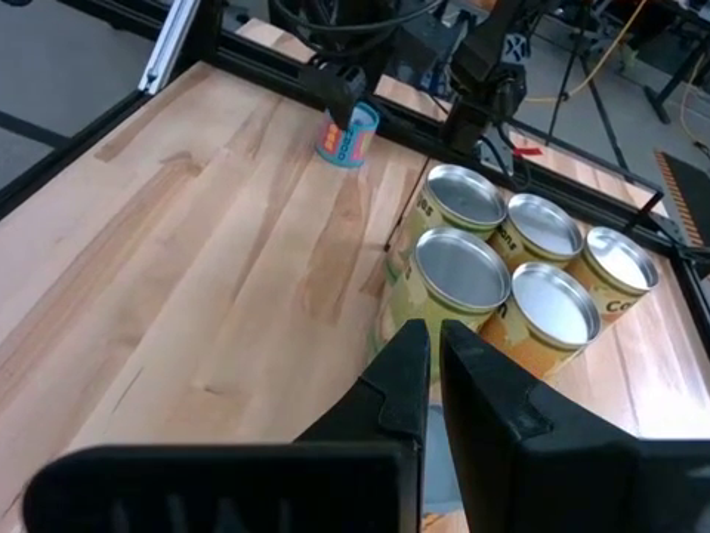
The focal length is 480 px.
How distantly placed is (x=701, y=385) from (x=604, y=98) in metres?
3.82

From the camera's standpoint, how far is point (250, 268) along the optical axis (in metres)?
0.43

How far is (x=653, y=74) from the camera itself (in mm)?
3949

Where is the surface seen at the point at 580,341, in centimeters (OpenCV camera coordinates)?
(14.2, 4.7, 29.2)

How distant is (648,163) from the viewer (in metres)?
3.05

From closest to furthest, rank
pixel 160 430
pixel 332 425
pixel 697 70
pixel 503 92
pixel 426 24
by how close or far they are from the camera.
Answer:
pixel 332 425
pixel 160 430
pixel 426 24
pixel 503 92
pixel 697 70

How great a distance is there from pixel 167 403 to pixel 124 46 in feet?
7.68

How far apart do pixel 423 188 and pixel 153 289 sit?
0.23m

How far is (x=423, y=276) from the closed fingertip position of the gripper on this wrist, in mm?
184

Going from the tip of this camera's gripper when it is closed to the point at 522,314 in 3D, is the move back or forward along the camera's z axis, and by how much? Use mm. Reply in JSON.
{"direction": "forward", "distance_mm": 186}

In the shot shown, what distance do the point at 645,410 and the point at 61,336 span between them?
1.693 feet

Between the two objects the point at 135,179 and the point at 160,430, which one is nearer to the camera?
the point at 160,430

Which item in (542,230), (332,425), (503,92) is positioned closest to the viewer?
(332,425)

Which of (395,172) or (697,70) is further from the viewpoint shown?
(697,70)

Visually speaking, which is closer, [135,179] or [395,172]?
[135,179]

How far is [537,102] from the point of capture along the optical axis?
308.2 cm

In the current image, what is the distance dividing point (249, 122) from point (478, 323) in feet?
1.33

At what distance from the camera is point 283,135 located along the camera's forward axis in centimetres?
58.5

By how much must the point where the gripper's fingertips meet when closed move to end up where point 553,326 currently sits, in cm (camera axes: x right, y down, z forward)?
(10.5, 2.0, 18.5)

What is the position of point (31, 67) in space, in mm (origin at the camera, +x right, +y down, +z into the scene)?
(-1222, -756, 1926)

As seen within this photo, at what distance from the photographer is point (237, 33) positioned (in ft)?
2.32

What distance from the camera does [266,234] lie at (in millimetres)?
468

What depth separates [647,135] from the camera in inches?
135.27

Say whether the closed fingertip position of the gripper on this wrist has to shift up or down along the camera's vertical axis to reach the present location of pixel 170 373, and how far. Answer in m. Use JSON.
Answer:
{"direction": "down", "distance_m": 0.058}

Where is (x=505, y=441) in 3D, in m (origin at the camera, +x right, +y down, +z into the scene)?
(0.019, 0.022, 0.060)

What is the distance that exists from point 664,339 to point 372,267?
1.225 feet

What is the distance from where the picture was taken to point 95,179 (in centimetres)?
45.1
